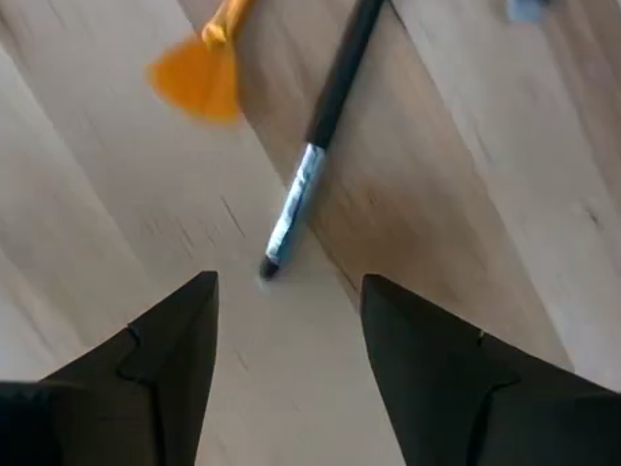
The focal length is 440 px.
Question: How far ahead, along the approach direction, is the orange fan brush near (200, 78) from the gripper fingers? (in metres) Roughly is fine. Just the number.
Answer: 0.02

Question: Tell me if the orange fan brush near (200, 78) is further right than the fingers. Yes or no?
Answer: no

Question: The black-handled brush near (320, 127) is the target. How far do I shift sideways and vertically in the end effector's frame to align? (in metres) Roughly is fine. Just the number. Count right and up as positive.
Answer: 0.01, 0.04

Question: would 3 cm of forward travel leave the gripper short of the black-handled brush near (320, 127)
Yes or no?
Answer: no

